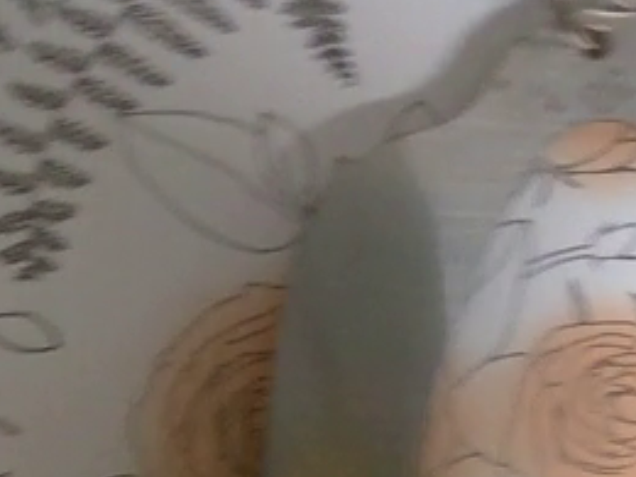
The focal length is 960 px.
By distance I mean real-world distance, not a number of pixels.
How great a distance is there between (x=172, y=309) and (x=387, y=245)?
2.8 centimetres

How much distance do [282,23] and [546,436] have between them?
62 mm

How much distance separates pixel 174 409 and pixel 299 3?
5.2cm

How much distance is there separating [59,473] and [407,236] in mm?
51

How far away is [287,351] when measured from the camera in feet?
0.384

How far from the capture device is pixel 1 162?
112 mm

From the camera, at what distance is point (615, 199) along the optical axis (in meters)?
0.126

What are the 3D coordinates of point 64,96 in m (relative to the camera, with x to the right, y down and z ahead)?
(-0.030, -0.017, 0.114)

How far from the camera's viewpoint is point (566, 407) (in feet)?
0.406

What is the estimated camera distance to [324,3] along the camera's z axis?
0.120 m

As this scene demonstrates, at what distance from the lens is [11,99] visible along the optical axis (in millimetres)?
112

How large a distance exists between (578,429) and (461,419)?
16mm

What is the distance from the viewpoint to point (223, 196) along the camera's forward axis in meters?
0.117

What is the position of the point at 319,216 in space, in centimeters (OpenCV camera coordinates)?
(0.0, -0.3, 11.9)

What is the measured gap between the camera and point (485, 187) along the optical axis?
0.123 metres

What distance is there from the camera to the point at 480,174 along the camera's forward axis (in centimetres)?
12.3

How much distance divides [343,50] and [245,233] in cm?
2.6

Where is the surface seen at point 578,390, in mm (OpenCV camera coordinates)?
(34, 20, 124)
